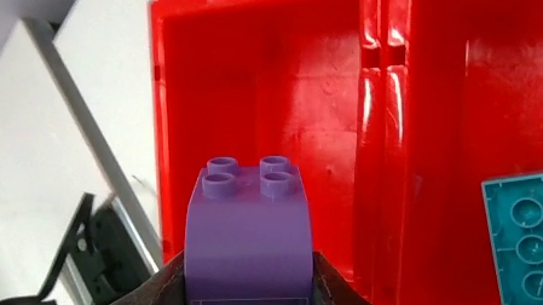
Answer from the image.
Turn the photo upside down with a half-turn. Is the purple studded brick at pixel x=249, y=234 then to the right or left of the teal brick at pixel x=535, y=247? Right
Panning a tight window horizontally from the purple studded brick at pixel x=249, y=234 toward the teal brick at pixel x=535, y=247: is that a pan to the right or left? Right
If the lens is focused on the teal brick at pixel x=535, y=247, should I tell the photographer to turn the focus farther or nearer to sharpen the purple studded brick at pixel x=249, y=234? Nearer
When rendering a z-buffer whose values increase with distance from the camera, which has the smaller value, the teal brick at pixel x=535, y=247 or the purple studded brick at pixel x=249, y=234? The purple studded brick
